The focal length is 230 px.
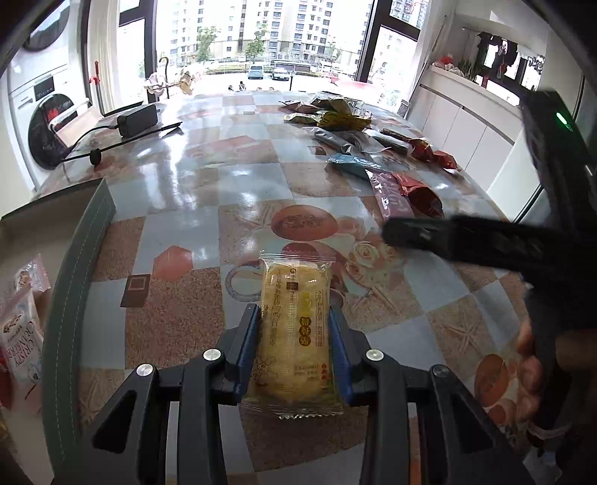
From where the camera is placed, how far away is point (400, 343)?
0.391ft

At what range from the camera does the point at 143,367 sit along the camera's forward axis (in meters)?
0.062

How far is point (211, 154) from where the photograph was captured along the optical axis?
22.2 cm

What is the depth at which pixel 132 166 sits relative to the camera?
0.201 m

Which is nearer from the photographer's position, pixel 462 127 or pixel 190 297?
pixel 190 297

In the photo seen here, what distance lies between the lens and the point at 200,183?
0.617 ft

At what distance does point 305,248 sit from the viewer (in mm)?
155

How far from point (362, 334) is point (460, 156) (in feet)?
5.489

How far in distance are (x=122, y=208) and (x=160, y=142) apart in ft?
0.445

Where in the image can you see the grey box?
(80, 269)

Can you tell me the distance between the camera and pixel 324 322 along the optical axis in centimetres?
10.6

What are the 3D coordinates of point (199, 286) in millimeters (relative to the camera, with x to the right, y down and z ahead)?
(-55, 19, 127)

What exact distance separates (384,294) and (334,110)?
371 mm

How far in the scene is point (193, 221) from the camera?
0.158 metres

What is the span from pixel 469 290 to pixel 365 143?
0.203 m

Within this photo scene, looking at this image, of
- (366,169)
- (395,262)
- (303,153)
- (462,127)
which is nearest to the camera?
(395,262)

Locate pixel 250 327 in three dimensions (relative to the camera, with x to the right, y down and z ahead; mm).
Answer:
(-18, 31, 94)

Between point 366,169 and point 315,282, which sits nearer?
point 315,282
